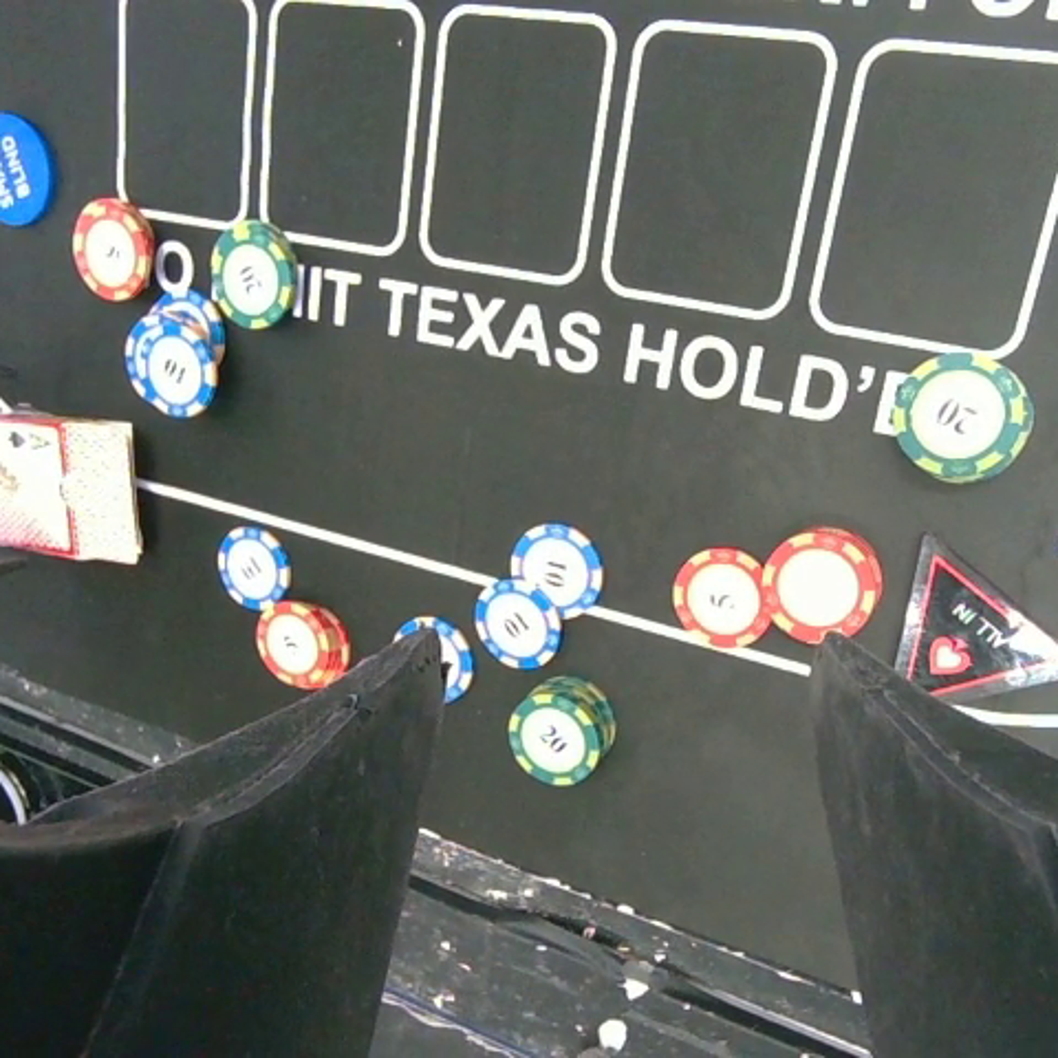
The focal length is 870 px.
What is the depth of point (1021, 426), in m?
0.273
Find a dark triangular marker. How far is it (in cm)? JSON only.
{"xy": [981, 635], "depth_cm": 30.2}
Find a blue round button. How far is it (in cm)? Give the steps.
Position in the image: (12, 168)
Endpoints: (12, 113), (12, 225)
Size in the image = 225 − 113 = 112 px
Real size ≈ 5.0 cm
Distance from the camera = focal length × real size / size in the image = 870 × 5.0 / 112 = 38.8 cm
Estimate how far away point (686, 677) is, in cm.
34.9
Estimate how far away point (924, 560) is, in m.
0.306
